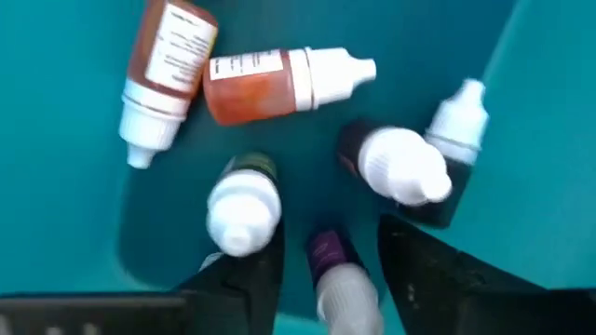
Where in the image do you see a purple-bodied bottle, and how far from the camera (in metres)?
[337,274], 0.082 metres

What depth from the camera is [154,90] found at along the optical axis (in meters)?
0.08

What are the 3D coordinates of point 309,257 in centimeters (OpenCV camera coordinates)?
(0.3, 3.0, 10.4)

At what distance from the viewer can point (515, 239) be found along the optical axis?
124mm

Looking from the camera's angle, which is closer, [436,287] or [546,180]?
[436,287]

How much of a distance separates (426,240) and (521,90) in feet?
0.23

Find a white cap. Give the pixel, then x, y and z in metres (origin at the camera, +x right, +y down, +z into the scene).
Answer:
(244,207), at (-0.012, 0.008, 0.066)

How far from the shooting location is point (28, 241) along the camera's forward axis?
0.338 ft

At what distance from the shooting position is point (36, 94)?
3.61 inches

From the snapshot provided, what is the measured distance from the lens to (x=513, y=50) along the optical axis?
10.2 cm

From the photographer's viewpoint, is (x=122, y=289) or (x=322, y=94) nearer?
(x=322, y=94)

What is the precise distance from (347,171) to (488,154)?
54 mm

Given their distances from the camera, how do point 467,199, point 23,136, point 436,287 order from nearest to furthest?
point 436,287, point 23,136, point 467,199

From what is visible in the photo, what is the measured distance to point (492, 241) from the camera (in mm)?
123

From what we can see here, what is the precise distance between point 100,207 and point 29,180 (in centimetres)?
2.3

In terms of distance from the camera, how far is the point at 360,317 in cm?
7.3

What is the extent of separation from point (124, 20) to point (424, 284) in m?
0.11

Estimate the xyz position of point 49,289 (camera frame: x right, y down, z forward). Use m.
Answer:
(-0.091, 0.044, 0.109)

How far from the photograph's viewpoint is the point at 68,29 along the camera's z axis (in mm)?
88
